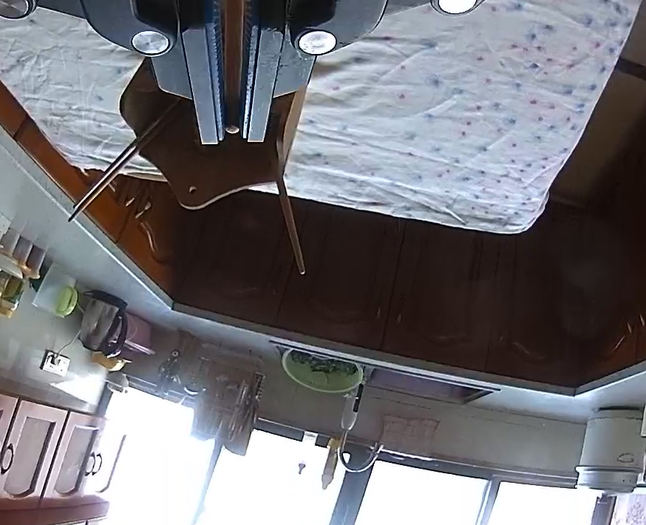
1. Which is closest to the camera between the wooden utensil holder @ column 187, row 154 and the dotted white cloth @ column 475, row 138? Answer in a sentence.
I'd say the wooden utensil holder.
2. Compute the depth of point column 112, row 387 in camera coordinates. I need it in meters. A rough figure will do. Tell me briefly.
Roughly 2.0 m.
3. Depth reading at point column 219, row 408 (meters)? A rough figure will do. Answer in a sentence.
That's 1.7 m.
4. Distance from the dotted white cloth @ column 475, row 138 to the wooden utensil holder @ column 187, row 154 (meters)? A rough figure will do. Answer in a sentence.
That's roughly 0.3 m.
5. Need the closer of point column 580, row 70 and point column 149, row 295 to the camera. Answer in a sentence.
That's point column 580, row 70.
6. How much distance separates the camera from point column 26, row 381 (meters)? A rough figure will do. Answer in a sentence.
The camera is 1.5 m from point column 26, row 381.
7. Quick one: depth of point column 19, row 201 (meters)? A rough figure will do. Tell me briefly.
Estimated at 0.9 m.
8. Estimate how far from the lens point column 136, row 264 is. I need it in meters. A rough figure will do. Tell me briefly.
1.2 m, roughly.
